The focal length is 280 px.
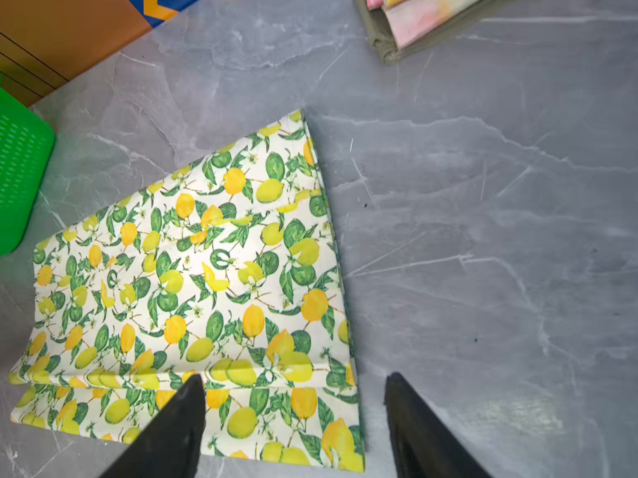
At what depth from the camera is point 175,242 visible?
0.26m

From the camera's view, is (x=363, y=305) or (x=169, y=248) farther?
(x=169, y=248)

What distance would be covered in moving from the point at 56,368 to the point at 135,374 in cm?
10.8

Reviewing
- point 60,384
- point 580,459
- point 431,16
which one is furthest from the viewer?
point 60,384

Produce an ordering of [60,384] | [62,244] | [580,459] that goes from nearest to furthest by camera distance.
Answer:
[580,459] → [60,384] → [62,244]

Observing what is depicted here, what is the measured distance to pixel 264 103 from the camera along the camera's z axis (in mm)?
296

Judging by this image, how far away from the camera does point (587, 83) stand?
21.4 centimetres

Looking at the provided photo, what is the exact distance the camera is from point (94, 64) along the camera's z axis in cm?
45.3

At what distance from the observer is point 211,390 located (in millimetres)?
233

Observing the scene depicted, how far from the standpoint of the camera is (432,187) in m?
0.23

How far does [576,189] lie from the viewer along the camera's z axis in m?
0.20

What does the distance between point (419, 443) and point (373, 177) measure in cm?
19.7

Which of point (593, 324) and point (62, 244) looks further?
point (62, 244)

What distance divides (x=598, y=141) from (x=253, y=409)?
0.30m

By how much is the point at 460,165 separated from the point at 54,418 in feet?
1.42

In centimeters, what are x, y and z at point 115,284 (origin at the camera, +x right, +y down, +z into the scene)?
(-21.6, 4.5, 27.8)

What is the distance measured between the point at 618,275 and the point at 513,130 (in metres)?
0.11

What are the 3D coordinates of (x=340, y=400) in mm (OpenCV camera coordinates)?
(14, 108, 205)

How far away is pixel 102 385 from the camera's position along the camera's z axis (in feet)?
0.82

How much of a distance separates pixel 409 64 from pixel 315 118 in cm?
9.5

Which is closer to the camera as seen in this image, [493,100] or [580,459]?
[580,459]

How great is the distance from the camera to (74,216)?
1.137 feet

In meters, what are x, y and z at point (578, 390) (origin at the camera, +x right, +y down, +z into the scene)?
(0.149, 0.082, 0.179)
